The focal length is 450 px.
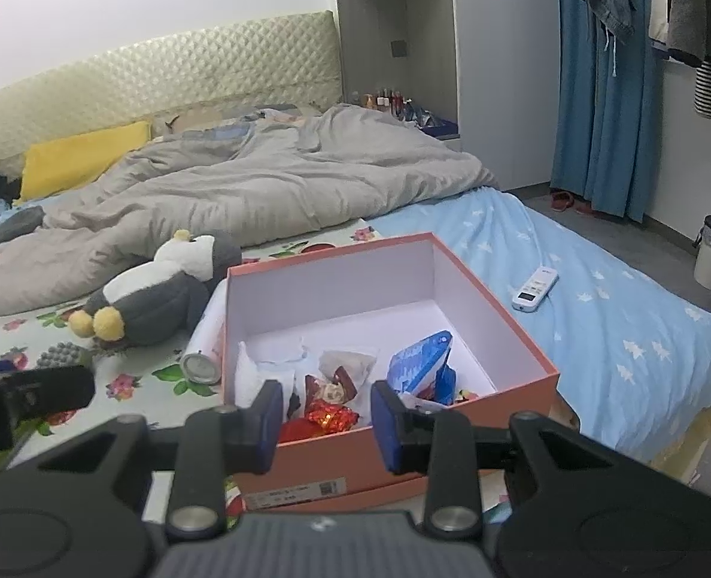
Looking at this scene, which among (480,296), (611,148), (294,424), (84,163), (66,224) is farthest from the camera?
(611,148)

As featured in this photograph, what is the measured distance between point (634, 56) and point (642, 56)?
0.159 ft

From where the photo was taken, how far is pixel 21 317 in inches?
28.98

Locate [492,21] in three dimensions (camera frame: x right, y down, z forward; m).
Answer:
(0.701, -1.311, 1.833)

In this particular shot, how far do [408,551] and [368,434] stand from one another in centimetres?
31.7

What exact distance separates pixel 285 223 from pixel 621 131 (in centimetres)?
198.1

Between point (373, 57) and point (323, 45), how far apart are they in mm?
302

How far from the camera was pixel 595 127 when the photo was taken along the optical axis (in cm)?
208.7

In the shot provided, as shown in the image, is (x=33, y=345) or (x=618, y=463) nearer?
(x=618, y=463)

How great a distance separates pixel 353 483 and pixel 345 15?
7.468ft

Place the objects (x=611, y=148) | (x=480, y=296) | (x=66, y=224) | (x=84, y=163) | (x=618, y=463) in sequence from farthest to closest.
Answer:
(x=611, y=148) > (x=84, y=163) > (x=66, y=224) > (x=480, y=296) > (x=618, y=463)

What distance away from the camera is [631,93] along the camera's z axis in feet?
5.887

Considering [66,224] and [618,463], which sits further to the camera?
[66,224]

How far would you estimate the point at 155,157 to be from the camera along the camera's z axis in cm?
114.8

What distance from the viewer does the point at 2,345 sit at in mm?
655

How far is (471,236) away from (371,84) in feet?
5.522

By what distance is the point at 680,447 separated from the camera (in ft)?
1.924

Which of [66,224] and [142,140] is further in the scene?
[142,140]

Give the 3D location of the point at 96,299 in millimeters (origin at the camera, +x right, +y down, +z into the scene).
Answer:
(-424, 19, 641)

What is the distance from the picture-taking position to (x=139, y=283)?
631 millimetres

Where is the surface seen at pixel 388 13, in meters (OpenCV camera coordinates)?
(0.203, -1.488, 2.075)

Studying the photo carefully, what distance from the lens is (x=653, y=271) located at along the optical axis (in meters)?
1.788

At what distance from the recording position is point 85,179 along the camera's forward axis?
1.600 meters
